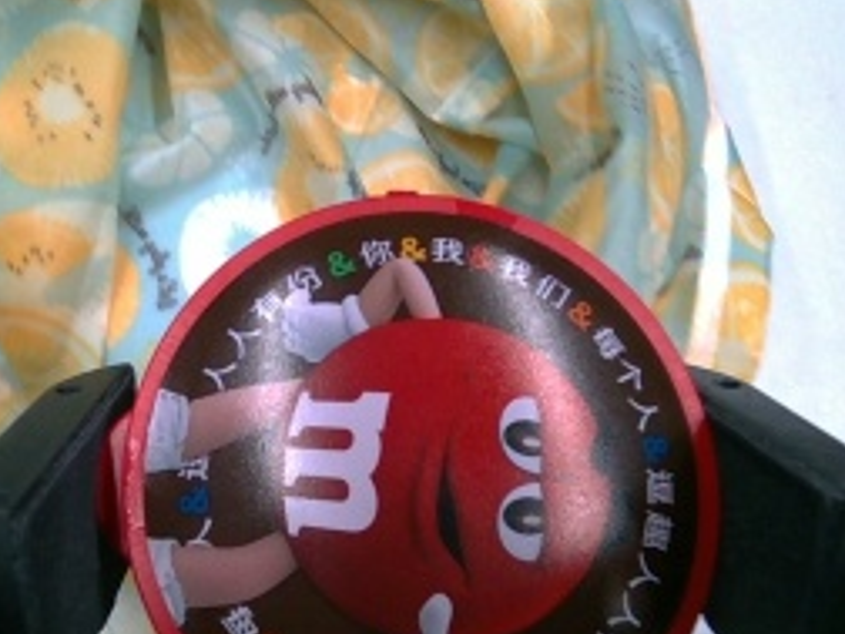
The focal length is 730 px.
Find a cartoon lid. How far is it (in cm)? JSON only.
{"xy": [420, 488], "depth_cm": 7.7}
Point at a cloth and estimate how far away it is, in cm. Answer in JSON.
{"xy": [25, 129], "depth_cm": 20.3}
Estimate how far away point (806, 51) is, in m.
0.287
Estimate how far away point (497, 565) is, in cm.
7.7
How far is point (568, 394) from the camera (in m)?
0.079
